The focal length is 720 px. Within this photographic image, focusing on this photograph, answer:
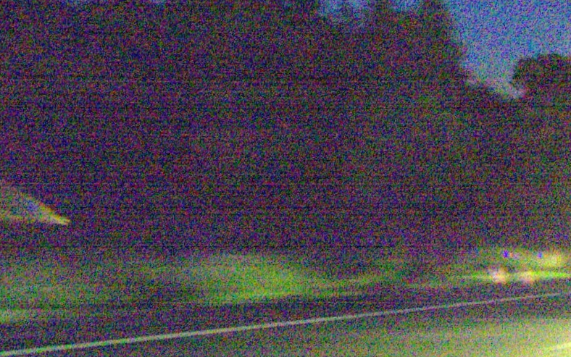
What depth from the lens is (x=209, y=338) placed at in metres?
9.53

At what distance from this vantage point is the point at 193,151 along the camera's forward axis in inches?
863

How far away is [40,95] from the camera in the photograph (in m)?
18.8

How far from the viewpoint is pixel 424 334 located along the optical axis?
33.1ft

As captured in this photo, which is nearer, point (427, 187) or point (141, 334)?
point (141, 334)

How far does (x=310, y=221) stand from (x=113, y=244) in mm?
6822

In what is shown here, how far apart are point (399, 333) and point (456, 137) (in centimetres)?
2153

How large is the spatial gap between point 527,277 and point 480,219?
23.7 ft

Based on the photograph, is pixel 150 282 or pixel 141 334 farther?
pixel 150 282

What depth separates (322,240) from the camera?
875 inches

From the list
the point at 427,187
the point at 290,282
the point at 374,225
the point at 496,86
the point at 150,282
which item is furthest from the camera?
the point at 496,86

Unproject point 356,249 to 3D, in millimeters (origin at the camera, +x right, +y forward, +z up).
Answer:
(2167, 21986, -2097)

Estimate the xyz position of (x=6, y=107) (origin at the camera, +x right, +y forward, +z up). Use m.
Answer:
(-7.33, 18.92, 1.79)

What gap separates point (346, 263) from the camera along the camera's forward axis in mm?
20077

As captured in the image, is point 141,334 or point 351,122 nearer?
point 141,334

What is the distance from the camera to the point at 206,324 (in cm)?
1111

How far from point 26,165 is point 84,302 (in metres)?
6.86

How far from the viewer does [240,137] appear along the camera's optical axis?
879 inches

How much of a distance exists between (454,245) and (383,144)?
4.88m

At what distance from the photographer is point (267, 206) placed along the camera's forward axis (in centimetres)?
2248

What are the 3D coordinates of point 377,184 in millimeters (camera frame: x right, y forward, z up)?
(3341, 26317, -213)

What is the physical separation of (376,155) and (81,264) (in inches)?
583

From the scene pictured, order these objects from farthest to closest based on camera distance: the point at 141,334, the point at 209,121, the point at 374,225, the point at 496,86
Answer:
the point at 496,86, the point at 374,225, the point at 209,121, the point at 141,334
